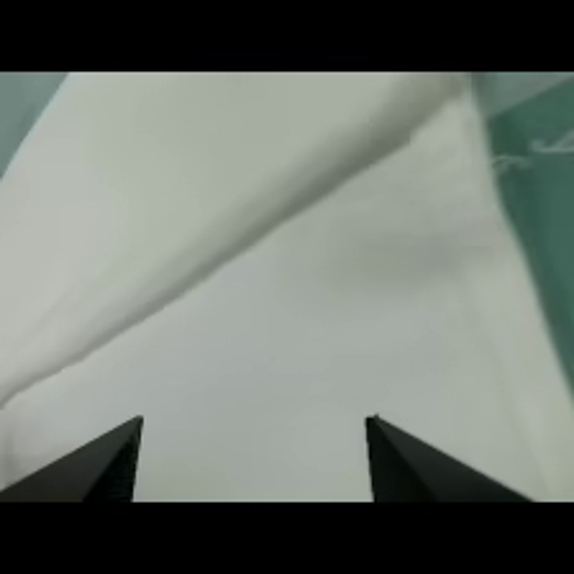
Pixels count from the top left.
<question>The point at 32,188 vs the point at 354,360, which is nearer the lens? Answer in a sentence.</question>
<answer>The point at 354,360 is the nearer one.</answer>
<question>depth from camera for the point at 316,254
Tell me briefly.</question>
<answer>Looks like 28.1 centimeters.</answer>
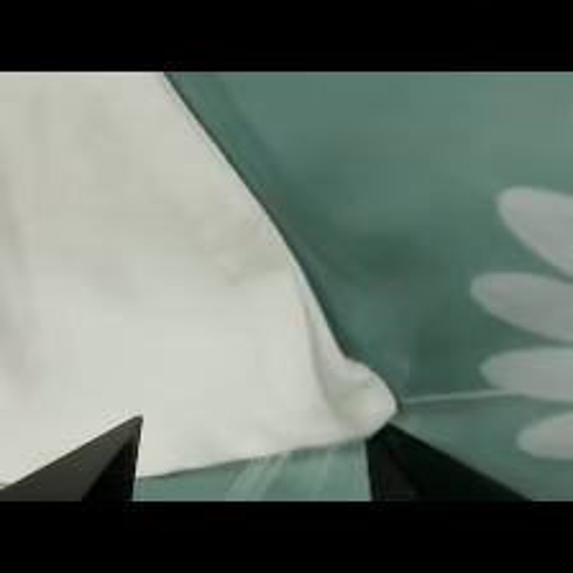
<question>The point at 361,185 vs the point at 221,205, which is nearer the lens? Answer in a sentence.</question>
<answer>The point at 361,185 is the nearer one.</answer>
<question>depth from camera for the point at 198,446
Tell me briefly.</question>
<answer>Looks like 24.4 centimeters.</answer>
